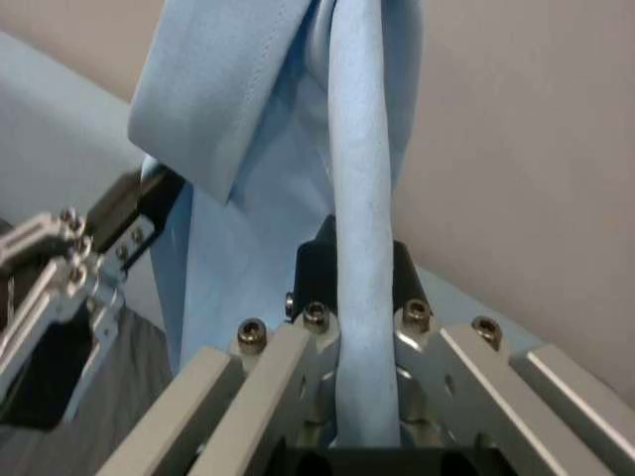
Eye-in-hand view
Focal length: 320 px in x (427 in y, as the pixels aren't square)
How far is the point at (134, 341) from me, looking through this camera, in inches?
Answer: 30.9 in
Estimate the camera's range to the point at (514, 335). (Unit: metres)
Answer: 0.567 m
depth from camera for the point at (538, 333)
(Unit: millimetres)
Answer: 585 mm
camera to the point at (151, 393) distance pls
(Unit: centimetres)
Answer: 71.8 cm
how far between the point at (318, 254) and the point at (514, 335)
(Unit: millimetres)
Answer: 584 mm
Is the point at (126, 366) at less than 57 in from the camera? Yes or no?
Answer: Yes
